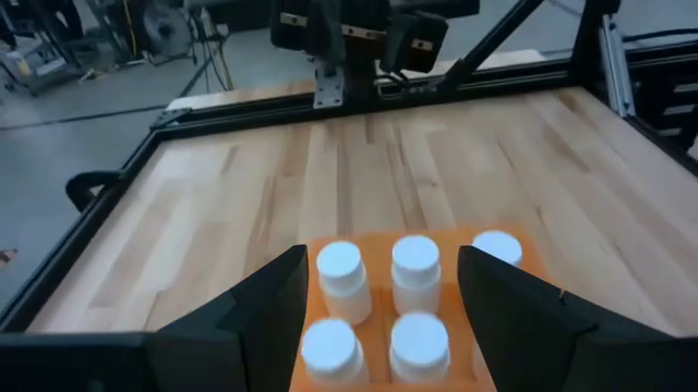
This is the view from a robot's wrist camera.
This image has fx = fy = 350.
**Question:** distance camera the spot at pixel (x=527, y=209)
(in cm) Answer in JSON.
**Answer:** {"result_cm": 39.3}

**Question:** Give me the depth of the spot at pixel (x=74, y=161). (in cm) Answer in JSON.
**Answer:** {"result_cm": 243.2}

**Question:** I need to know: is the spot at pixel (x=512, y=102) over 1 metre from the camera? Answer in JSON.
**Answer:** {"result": false}

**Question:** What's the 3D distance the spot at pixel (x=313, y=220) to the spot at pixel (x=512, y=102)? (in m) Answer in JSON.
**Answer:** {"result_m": 0.395}

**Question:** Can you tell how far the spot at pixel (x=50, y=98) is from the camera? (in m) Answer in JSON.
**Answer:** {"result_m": 3.146}

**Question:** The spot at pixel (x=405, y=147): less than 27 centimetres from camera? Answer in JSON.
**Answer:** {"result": false}

